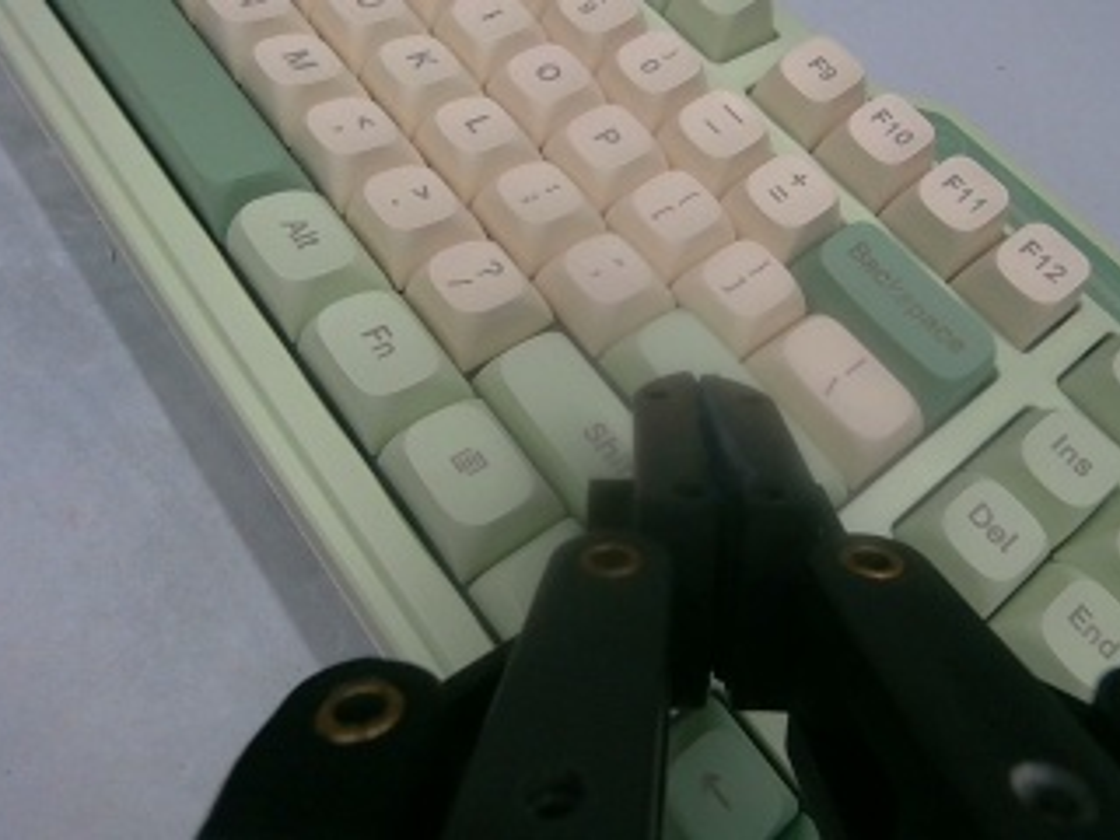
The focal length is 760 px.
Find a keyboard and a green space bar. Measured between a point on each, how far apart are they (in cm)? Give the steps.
Keyboard: pixel (474, 211), depth ≈ 13.1 cm
Green space bar: pixel (222, 152), depth ≈ 12.3 cm
Offset across the image ≈ 4.0 cm
Depth offset = 13.1 − 12.3 = 0.8 cm
Total distance = √(offset across the image² + depth offset²) = √(4.0² + 0.8²) = 4.1 cm
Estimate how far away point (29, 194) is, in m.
0.14
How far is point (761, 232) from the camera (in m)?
0.14
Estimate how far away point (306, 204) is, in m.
0.12
